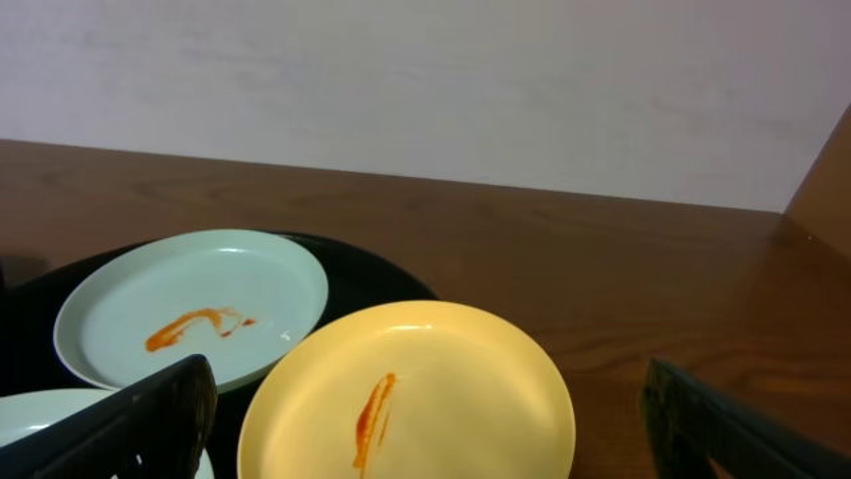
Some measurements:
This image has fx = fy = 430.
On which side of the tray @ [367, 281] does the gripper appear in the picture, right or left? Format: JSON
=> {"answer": "right"}
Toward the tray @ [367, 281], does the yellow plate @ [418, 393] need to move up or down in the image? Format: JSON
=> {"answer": "up"}
